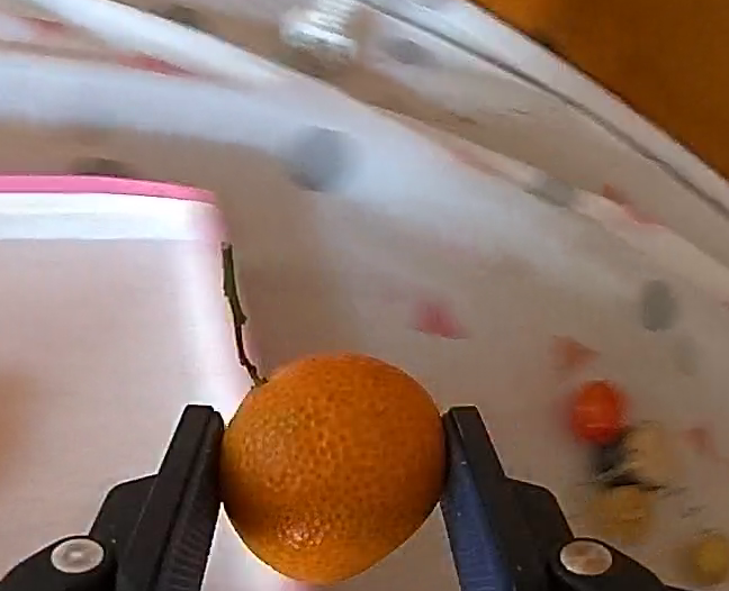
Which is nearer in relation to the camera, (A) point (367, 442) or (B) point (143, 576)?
(B) point (143, 576)

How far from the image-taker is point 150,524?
82mm

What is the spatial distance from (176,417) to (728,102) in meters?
0.43

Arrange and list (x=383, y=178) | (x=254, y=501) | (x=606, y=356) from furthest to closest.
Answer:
(x=606, y=356) → (x=383, y=178) → (x=254, y=501)

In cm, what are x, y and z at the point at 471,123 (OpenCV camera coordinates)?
(6.5, -10.3, 40.3)

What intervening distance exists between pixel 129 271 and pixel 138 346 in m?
0.03

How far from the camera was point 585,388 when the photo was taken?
0.32m

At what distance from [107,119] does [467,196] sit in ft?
0.59

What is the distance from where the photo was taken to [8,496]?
0.644 feet

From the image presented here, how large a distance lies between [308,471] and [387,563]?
0.550 feet

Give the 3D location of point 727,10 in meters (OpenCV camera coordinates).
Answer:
(0.249, -0.186, 0.392)

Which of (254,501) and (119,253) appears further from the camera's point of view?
(119,253)

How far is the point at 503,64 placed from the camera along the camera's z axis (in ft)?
1.44

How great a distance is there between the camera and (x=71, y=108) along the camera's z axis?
0.914ft

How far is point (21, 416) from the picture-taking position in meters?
0.21

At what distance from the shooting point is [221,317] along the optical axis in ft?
0.78

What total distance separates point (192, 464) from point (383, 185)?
0.25 metres

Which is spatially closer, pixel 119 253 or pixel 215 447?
pixel 215 447

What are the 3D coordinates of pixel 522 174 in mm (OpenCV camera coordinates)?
(86, -64, 363)

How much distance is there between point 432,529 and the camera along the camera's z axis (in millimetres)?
261

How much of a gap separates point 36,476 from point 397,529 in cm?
15.3

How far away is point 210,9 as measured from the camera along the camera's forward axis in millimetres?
361

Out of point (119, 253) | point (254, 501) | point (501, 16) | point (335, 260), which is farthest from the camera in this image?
point (501, 16)
